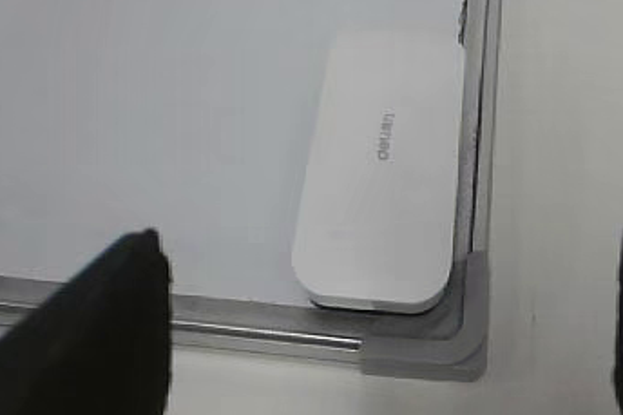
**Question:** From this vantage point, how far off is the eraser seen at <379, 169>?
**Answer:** approximately 35.3 cm

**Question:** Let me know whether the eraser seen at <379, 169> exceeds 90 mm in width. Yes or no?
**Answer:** no

